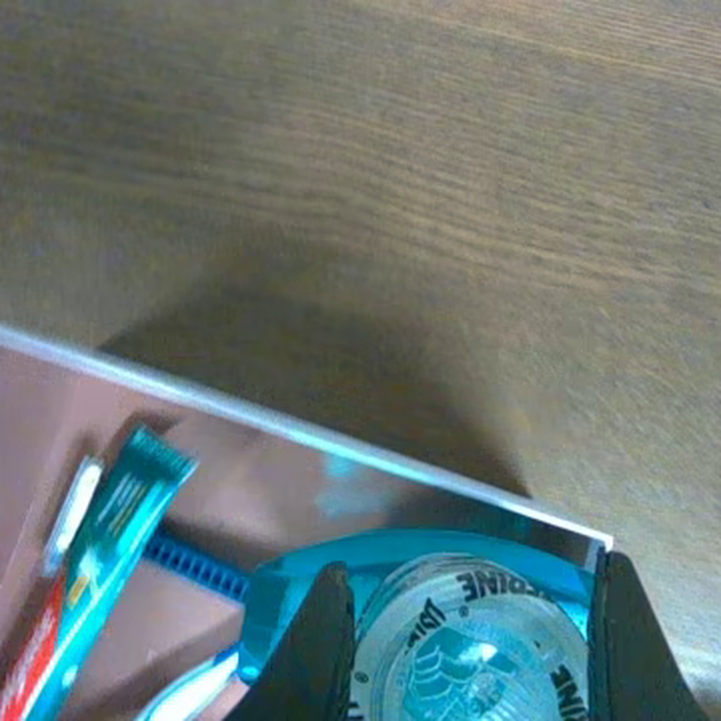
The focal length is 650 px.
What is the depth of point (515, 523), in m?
0.265
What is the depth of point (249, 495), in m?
0.258
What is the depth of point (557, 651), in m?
0.068
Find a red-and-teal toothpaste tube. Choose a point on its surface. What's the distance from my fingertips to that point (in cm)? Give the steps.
Where the fingertips would meet: at (427, 597), depth ≈ 9.5 cm
Red-and-teal toothpaste tube: at (151, 469), depth ≈ 24.7 cm
Ahead = object depth - fingertip depth = 24.7 - 9.5 = 15.2 cm
Right of the fingertips ≈ -10.6 cm
Down from the fingertips ≈ 0.8 cm
Total distance = √(ahead² + right² + down²) = √(15.2² + (-10.6)² + 0.8²) = 18.5 cm
